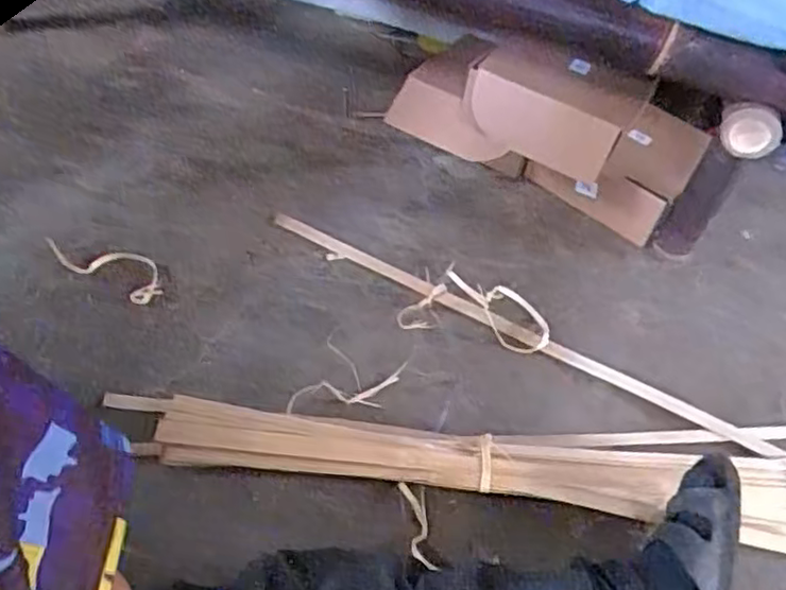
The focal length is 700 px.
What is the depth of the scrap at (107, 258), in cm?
100.7
